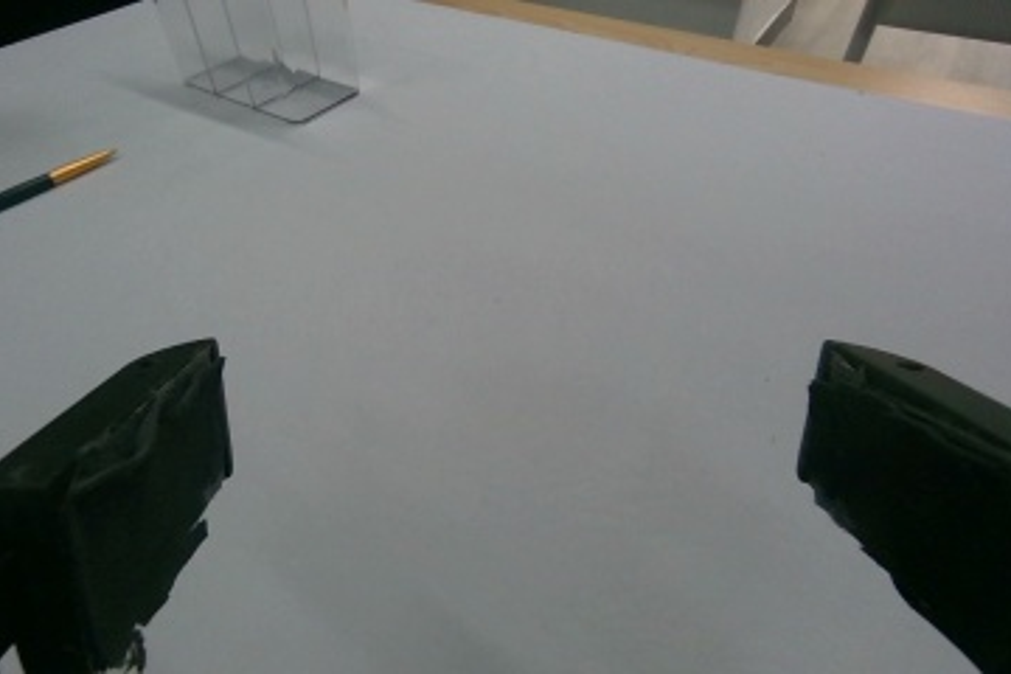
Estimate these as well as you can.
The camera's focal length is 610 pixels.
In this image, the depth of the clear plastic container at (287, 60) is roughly 36.4 centimeters.
